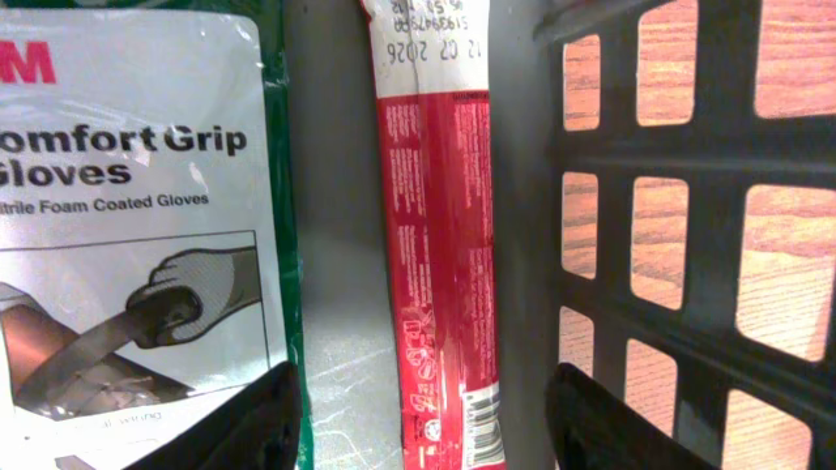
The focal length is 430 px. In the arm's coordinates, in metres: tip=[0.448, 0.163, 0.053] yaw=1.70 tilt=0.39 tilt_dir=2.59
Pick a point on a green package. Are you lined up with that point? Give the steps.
Green package: at (146, 195)
Going straight down, the gripper lands at: (393, 336)
Error right in the picture ≈ -0.057 m
Error up in the picture ≈ 0.042 m
Picture right, in the arm's axes = (cos(yaw), sin(yaw)) = (cos(1.70), sin(1.70)) = (-0.129, 0.992)
Picture up, in the arm's axes = (-sin(yaw), cos(yaw)) = (-0.992, -0.129)
Move = error right × picture right + error up × picture up = -0.057 × (-0.129, 0.992) + 0.042 × (-0.992, -0.129) = (-0.034, -0.062) m
Goal = tip + move = (0.448, 0.163) + (-0.034, -0.062) = (0.414, 0.101) m
Length of the move = √((-0.034)² + (-0.062)²) = 0.071 m
Lined up (within 0.02 m)? 0.071 ≥ 0.02, so no
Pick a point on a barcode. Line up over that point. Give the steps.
Barcode: at (483, 436)
Going straight down, the gripper lands at: (393, 336)
Error right in the picture ≈ 0.030 m
Error up in the picture ≈ -0.036 m
Picture right, in the arm's axes = (cos(yaw), sin(yaw)) = (cos(1.70), sin(1.70)) = (-0.129, 0.992)
Picture up, in the arm's axes = (-sin(yaw), cos(yaw)) = (-0.992, -0.129)
Move = error right × picture right + error up × picture up = 0.030 × (-0.129, 0.992) + (-0.036) × (-0.992, -0.129) = (0.032, 0.034) m
Goal = tip + move = (0.448, 0.163) + (0.032, 0.034) = (0.480, 0.197) m
Length of the move = √(0.032² + 0.034²) = 0.047 m
Already lined up (within 0.02 m)? 0.047 ≥ 0.02, so no
